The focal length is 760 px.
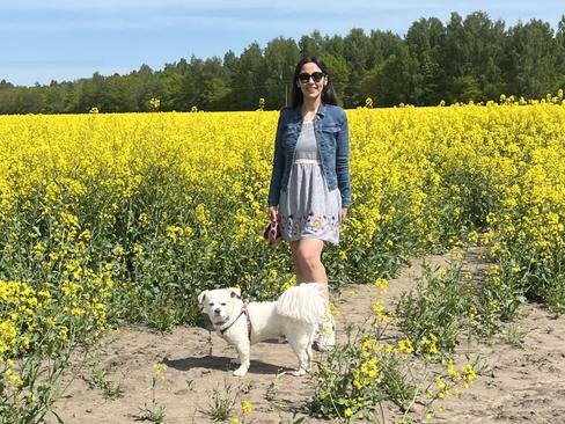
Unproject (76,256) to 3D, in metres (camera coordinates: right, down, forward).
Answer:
(-1.62, 0.35, 6.05)

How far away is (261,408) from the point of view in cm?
443

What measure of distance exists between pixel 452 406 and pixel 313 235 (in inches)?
55.1

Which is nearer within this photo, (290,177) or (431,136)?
(290,177)

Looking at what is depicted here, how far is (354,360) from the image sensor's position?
4.93 meters

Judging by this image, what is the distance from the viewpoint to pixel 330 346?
5.07m

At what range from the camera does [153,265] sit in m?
6.42

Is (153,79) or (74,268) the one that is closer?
(74,268)

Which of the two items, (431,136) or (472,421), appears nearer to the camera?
(472,421)

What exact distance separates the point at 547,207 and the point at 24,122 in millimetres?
10250

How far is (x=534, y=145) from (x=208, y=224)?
7.01m

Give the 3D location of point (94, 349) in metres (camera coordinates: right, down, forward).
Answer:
(-1.32, 0.96, 5.37)

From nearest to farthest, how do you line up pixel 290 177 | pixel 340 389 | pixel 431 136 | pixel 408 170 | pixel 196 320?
1. pixel 340 389
2. pixel 290 177
3. pixel 196 320
4. pixel 408 170
5. pixel 431 136

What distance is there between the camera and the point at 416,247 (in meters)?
8.27

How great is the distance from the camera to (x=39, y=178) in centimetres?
724

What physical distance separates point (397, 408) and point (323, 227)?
1290 mm

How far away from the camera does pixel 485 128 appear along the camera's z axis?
13994 mm

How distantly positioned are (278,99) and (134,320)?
5898 centimetres

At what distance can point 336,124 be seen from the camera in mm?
5097

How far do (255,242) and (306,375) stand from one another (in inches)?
74.4

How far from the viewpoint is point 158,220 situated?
23.0 ft

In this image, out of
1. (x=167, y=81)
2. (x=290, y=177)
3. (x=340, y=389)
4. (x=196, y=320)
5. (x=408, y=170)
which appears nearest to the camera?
(x=340, y=389)

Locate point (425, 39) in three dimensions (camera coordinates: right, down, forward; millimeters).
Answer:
(12507, -15038, 66856)
